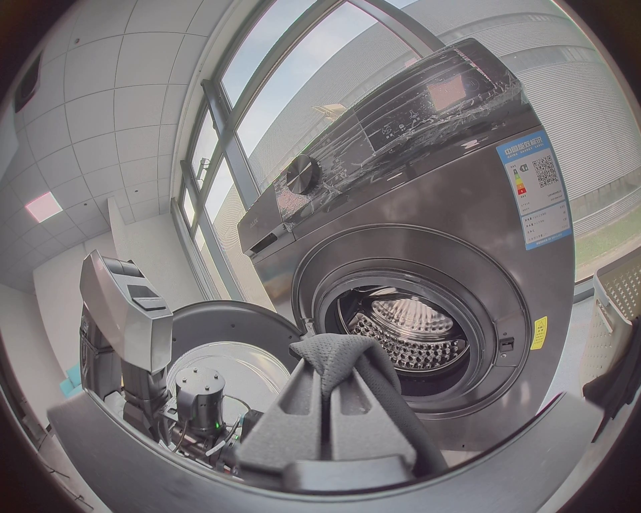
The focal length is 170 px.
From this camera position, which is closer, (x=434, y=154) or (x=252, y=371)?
(x=434, y=154)

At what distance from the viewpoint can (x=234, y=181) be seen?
1.322 metres

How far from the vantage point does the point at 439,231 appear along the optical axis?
0.172 m

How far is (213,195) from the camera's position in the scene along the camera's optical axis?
6.676ft

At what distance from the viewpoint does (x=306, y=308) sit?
388 millimetres

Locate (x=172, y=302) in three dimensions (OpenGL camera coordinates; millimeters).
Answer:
(-2858, -882, -2647)

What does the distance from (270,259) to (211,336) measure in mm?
212

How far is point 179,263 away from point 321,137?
13.131 feet

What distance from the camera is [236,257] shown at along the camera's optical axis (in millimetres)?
2137

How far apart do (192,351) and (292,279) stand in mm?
269

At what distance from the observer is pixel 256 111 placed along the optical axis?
1.137 meters

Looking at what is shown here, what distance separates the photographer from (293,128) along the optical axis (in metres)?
0.989

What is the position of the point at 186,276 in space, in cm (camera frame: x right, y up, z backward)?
(-274.0, -40.9, -298.4)

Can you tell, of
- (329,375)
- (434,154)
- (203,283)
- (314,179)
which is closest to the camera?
(329,375)

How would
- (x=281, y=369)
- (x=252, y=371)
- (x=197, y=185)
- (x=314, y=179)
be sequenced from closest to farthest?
(x=314, y=179) → (x=252, y=371) → (x=281, y=369) → (x=197, y=185)

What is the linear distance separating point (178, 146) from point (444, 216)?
11.067ft

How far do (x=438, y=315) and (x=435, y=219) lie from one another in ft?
1.565

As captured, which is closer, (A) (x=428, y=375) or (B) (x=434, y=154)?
(B) (x=434, y=154)

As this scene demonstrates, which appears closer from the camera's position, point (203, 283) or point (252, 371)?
point (252, 371)

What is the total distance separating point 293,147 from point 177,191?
11.301 ft

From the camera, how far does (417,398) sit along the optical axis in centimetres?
27.4

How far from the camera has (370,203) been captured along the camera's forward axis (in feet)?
0.685

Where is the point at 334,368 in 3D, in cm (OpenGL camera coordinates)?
(0.6, -4.9, -6.8)
